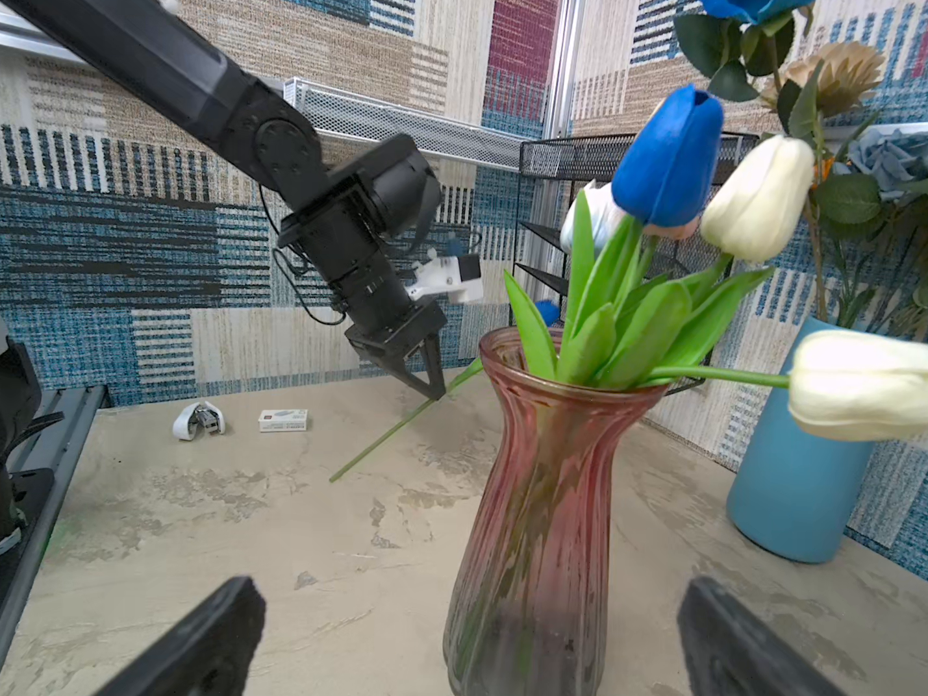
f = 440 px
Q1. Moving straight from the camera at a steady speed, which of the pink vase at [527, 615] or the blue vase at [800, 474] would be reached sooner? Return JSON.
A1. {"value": "the pink vase"}

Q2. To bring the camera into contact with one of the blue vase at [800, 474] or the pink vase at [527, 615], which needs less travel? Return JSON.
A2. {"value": "the pink vase"}

